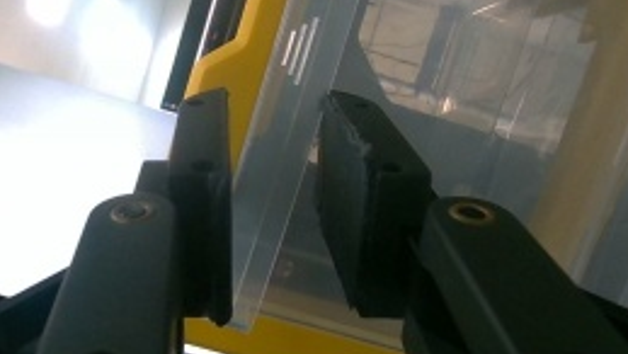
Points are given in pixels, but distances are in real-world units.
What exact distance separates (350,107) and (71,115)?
4.757ft

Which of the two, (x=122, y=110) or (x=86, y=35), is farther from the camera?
(x=86, y=35)

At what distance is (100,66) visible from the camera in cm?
158.9

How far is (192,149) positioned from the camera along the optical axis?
0.09 m

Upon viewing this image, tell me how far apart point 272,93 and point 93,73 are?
1.67 metres

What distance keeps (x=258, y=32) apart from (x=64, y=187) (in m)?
1.44

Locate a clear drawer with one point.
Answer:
[294,98]

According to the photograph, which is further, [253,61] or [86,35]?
[86,35]

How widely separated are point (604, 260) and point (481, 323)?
80 mm

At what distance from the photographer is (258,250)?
107 mm

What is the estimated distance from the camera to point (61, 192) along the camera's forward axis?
4.510 feet

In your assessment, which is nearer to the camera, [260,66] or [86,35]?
[260,66]

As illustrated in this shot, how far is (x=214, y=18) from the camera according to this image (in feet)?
5.08

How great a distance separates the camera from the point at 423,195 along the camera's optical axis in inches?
3.46

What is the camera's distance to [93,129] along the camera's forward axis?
1390 millimetres

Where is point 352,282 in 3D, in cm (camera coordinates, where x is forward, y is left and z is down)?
(9.2, -0.6, 1.8)

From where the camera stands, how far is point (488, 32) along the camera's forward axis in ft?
0.44

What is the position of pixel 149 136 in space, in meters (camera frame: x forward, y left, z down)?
(1.419, 0.460, -0.112)
